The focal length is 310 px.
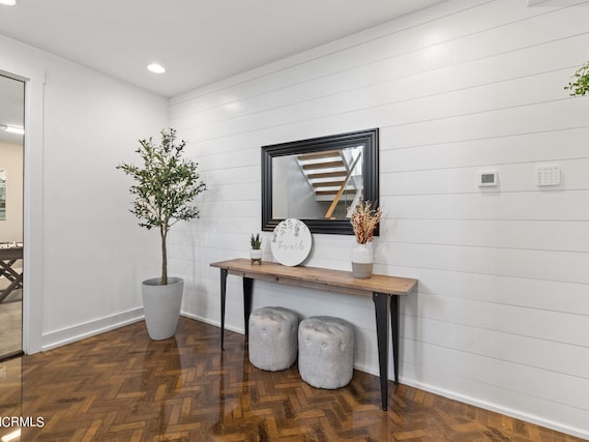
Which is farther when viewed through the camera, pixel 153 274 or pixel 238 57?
pixel 153 274

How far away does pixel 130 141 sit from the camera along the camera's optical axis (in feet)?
11.6

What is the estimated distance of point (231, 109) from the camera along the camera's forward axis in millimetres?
3332

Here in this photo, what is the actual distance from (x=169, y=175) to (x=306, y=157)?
1.41m

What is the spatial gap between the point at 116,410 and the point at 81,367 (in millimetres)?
809

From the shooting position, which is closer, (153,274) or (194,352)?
(194,352)

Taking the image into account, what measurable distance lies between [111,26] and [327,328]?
9.71ft

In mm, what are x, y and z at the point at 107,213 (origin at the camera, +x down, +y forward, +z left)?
(-80, 3293, 2060)

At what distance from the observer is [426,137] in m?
2.28

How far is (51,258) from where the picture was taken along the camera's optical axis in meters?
2.83

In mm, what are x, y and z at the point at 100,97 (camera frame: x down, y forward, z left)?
(-1324, 3221, 2084)

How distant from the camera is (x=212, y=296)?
3535 millimetres

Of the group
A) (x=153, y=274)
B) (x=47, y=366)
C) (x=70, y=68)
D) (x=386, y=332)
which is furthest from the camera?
(x=153, y=274)

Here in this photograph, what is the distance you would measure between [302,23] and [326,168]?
45.7 inches

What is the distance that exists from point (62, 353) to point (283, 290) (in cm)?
209

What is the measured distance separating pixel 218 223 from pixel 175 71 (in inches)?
65.9

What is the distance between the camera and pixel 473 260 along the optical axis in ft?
6.95

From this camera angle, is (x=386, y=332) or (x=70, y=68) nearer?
(x=386, y=332)

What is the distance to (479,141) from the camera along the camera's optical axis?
2.10 metres

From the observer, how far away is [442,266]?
222 centimetres

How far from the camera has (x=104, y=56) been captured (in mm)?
2893

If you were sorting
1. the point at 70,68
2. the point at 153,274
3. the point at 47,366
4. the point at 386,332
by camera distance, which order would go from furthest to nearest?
the point at 153,274, the point at 70,68, the point at 47,366, the point at 386,332

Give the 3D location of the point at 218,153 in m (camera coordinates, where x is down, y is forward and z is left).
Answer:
(-0.76, 3.44, 0.86)
